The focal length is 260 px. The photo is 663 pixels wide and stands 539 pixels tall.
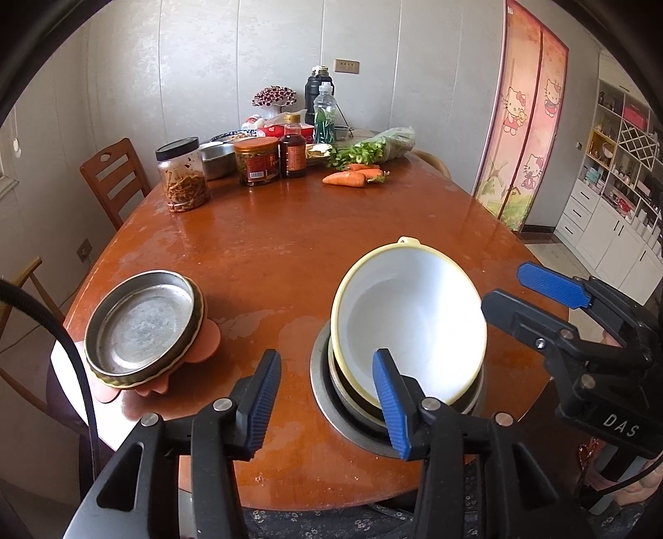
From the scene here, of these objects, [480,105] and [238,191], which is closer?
[238,191]

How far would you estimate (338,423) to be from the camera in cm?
15.0

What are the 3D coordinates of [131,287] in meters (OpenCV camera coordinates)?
(-0.233, -0.003, 0.234)

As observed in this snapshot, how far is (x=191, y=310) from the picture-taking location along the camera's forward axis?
20.6 centimetres

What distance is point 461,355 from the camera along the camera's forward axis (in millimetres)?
162

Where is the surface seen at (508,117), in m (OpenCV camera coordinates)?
(1.240, -1.194, 1.113)

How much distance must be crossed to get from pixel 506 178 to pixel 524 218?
61.4 centimetres

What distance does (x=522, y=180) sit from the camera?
1.533m

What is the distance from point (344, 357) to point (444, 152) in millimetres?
1639

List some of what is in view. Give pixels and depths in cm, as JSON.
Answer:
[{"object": "brown oval table", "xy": [290, 249], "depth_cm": 35.1}, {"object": "shallow metal dish", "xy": [321, 388], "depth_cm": 16.8}, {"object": "metal plate", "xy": [141, 328], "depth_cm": 21.2}]

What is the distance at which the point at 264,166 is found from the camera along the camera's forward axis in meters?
0.487

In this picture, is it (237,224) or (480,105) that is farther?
(480,105)

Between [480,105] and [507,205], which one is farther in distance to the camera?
[507,205]

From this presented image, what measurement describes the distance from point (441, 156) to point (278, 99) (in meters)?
1.042

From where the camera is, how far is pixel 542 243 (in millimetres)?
1946

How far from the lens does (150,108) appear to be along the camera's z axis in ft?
2.526

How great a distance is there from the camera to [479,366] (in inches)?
5.83

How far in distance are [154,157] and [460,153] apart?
1828 mm
